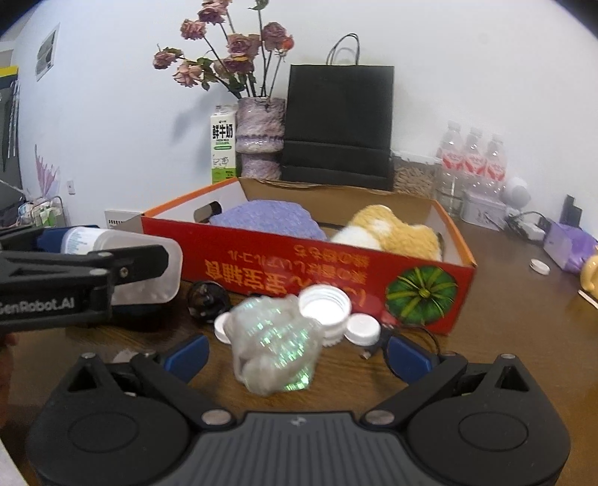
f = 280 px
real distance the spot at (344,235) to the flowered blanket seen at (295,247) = not in the image
measured depth of the spot at (341,240) = 0.263 m
the brown wooden table seen at (523,329) depth (from camera) = 0.226 m
the spot at (488,284) camera distance = 0.309 m
